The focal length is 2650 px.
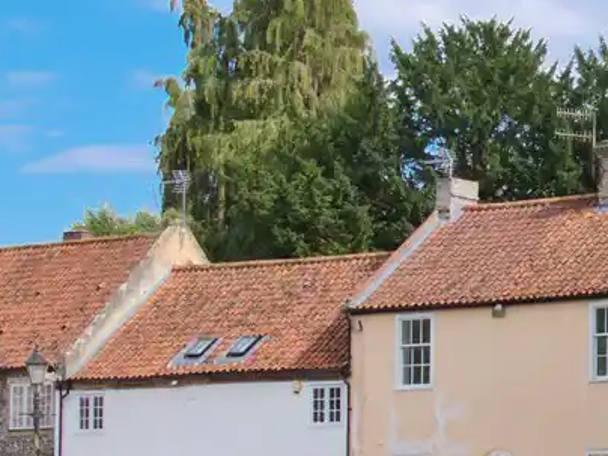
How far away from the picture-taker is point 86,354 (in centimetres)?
5028

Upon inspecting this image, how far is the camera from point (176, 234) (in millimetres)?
52864

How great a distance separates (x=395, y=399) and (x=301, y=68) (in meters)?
24.8

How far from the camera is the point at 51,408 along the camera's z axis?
165 feet

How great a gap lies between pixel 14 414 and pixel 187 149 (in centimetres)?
2083

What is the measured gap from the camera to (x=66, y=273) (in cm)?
5316

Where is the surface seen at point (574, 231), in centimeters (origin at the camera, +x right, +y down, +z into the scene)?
(442, 4, 4367)

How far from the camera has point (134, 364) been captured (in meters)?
49.0

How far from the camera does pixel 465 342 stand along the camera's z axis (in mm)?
43182

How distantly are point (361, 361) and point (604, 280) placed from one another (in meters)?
5.27

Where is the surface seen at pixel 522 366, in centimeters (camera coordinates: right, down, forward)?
(347, 221, 4242)

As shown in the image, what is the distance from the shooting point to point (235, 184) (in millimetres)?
63953

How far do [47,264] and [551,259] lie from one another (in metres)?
14.2

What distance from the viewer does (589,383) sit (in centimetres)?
4121

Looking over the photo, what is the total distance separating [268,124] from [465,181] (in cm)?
1725

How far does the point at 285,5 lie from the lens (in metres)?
69.2

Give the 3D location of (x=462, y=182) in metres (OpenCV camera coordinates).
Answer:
(2.82, -0.82, 47.71)
